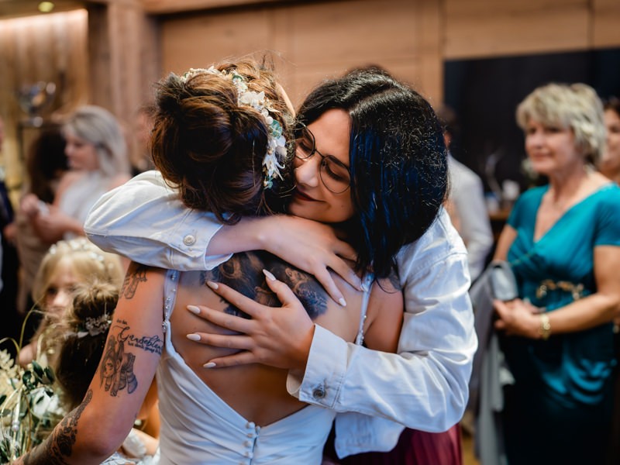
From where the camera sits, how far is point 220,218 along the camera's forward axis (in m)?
1.12

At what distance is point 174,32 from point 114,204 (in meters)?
5.83

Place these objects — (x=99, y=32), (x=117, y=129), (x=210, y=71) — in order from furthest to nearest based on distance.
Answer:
(x=99, y=32) > (x=117, y=129) > (x=210, y=71)

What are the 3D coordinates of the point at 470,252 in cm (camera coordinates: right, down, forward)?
(92, 11, 360)

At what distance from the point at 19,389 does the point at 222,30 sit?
543 cm

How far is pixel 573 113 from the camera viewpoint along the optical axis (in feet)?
8.04

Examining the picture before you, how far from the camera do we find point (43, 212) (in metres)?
3.09

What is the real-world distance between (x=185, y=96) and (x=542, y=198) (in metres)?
2.04

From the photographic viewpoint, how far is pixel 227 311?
1143mm

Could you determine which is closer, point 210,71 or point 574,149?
point 210,71

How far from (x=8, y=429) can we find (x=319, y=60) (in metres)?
4.98

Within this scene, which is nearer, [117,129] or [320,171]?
[320,171]

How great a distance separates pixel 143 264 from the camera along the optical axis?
3.64 feet

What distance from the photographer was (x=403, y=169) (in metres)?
1.16

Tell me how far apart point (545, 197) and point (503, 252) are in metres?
0.30

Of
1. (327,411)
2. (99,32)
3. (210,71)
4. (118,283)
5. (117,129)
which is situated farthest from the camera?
(99,32)

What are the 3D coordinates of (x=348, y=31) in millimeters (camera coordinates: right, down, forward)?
(344, -1800, 5634)

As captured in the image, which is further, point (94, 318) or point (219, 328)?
point (94, 318)

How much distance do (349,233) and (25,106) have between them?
5.86 m

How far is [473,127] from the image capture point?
5139mm

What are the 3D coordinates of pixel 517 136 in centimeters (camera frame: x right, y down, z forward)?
(165, -76, 498)

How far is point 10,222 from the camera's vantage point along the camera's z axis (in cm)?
365

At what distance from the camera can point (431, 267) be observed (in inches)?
50.6
